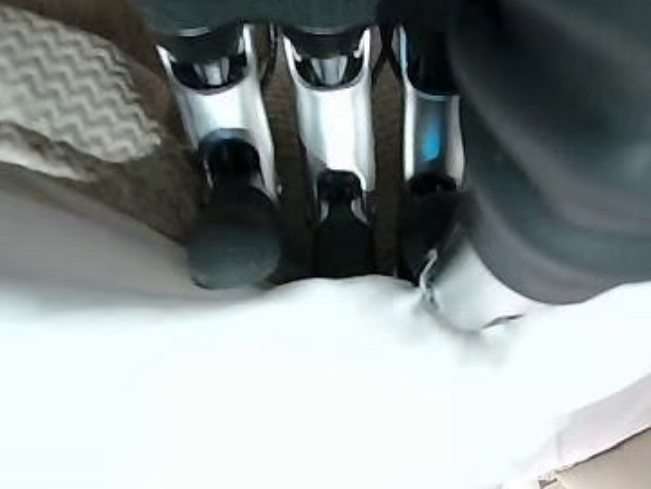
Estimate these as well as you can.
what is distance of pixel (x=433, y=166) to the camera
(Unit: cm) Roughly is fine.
13 centimetres
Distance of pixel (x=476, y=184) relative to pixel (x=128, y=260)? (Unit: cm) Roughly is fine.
8 centimetres
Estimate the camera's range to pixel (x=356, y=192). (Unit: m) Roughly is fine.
0.14 metres
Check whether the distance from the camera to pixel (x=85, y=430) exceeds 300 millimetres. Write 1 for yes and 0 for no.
0
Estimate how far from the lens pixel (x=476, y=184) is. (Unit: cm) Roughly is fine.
8 centimetres
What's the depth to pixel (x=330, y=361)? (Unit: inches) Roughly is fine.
5 inches
